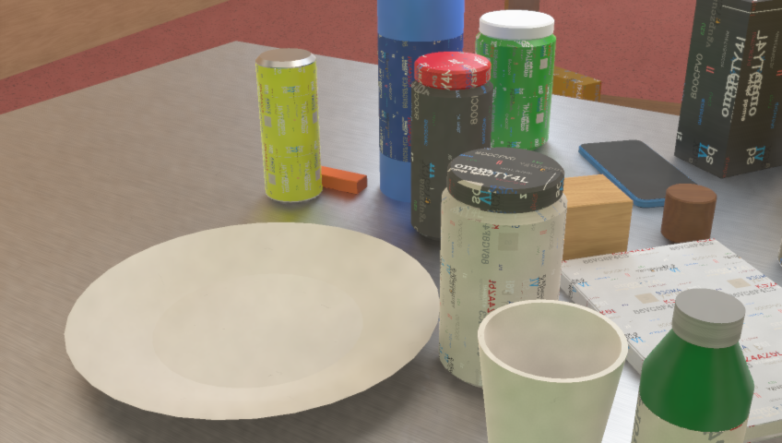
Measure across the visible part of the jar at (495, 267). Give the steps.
Physical span ~ 7.2 cm
Edges: (440, 266), (561, 269)
Apparent span = sqrt((561 - 440)**2 + (269 - 266)**2) = 121 px
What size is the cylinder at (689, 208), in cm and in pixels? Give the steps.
Physical span ~ 5.1 cm
Edges: (684, 242), (693, 183)
Apparent span = sqrt((693 - 684)**2 + (242 - 183)**2) = 60 px
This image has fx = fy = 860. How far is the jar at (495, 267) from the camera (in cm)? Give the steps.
Depth = focal length * physical span / apparent span = 860 * 7.2 / 121 = 51.2 cm
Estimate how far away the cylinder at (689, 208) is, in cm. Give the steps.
Depth = focal length * physical span / apparent span = 860 * 5.1 / 60 = 73.1 cm
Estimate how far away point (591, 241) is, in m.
0.670
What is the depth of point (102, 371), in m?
0.527
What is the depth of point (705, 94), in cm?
83.2
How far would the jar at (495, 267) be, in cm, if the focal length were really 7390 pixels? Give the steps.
Depth = focal length * physical span / apparent span = 7390 * 7.2 / 121 = 439.7 cm
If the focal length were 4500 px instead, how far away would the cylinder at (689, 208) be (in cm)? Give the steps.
Depth = focal length * physical span / apparent span = 4500 * 5.1 / 60 = 382.5 cm
